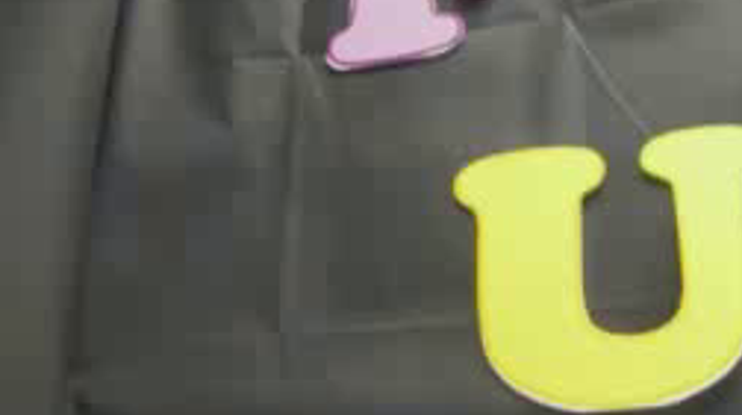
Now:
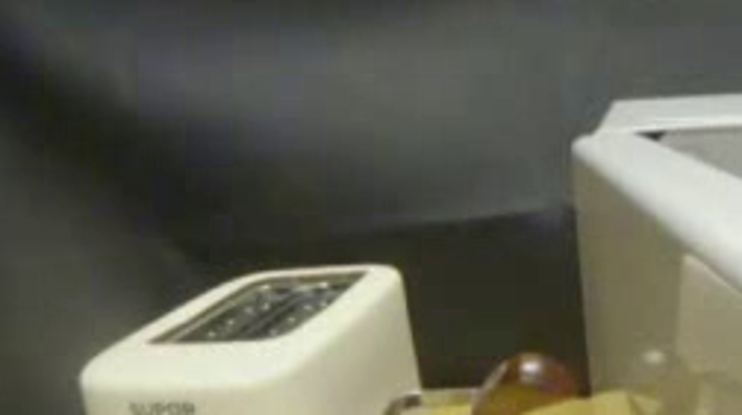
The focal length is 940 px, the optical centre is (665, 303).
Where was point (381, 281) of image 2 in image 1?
out of view
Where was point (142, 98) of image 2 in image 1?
out of view
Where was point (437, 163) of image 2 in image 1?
out of view
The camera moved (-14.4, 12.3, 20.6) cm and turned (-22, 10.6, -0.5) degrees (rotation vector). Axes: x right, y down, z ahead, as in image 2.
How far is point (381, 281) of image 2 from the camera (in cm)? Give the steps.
In image 1: out of view, so can't triangulate
Depth ≈ 57.7 cm
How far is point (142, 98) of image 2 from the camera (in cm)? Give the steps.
In image 1: out of view, so can't triangulate
Depth ≈ 68.0 cm
